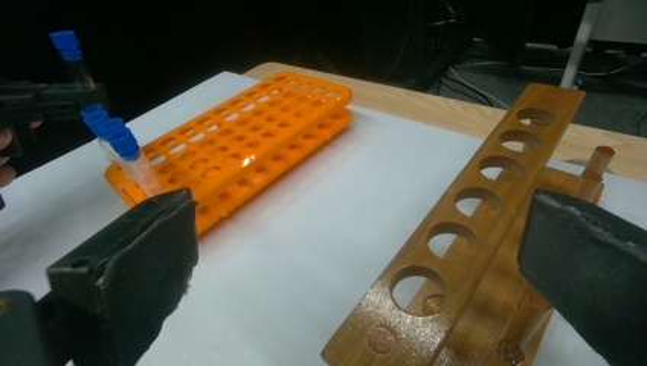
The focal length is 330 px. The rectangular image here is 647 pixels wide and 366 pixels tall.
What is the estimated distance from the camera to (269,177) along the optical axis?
31.9cm

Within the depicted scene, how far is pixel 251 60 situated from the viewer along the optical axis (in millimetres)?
1473

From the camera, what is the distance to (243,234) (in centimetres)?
29.5

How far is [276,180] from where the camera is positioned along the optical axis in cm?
34.3

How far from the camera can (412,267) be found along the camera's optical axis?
14.7cm

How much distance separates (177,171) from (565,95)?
310mm

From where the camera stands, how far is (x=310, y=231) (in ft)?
0.935

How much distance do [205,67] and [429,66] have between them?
1069 mm

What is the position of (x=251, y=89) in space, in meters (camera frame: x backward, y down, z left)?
(-0.406, -0.114, 0.088)

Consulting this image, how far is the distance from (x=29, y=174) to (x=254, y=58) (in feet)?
3.876

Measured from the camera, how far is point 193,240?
0.082 m

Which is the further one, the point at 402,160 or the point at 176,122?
the point at 176,122

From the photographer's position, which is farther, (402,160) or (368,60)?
(368,60)

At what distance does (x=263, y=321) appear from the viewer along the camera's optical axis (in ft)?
0.756

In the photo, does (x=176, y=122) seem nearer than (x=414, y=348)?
No

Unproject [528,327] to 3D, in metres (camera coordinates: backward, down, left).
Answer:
(-0.148, 0.065, -0.093)

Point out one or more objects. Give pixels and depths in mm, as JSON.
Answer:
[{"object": "racked tubes", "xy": [115, 136], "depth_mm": 226}, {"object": "held tube", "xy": [66, 49], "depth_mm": 255}, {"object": "wooden rack", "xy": [489, 199], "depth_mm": 173}]

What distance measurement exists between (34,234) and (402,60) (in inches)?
60.76
